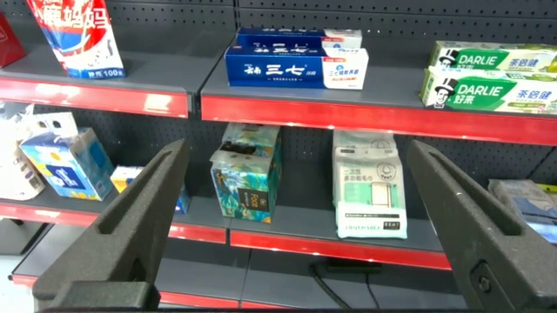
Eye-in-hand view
How far away does the point at (287,116) sit from the point where this was shot, in mm? Answer: 462 millimetres
Checking: how far is the point at (355,282) from my camera right now, in mm? Answer: 1003 millimetres
Tell me the distance between the camera and the point at (373,271). Give it in mm. Answer: 1029 millimetres
What is the depth value of the point at (382,298), in mm? Answer: 972 millimetres
ok so the point at (239,276) and the point at (435,98), which one is further away from the camera in this shot Answer: the point at (239,276)
